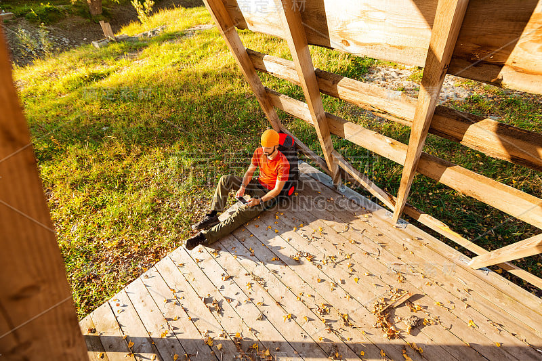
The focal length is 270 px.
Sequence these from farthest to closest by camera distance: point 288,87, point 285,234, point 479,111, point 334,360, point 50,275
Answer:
point 288,87, point 479,111, point 285,234, point 334,360, point 50,275

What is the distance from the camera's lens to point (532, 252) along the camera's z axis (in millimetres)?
2631

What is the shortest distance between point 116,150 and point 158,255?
142 inches

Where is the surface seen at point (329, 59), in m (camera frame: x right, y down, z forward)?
(2.00, -4.12, 9.27)

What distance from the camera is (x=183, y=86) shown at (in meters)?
9.18

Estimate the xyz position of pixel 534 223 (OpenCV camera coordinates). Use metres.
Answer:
(2.36, 0.38, 2.44)

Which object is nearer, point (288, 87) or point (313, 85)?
point (313, 85)

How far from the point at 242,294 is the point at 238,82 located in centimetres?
737

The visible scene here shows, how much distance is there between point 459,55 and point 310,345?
3083 mm

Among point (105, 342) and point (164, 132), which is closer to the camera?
point (105, 342)

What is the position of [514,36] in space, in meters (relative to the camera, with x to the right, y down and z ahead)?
(1.45, -0.86, 1.61)

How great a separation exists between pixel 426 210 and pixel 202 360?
4439 mm

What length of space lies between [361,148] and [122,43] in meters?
13.7

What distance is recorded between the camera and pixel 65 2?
22.3 m

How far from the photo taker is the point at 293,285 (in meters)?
3.58

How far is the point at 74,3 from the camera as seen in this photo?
21.7m

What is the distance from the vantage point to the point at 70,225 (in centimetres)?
546

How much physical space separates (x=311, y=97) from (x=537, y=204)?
2324mm

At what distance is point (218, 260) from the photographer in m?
3.99

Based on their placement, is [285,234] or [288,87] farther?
[288,87]

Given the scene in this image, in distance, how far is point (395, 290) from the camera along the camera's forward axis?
11.1 feet

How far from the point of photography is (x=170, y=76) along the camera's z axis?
9641mm

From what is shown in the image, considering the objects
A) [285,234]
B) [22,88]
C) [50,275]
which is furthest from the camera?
[22,88]
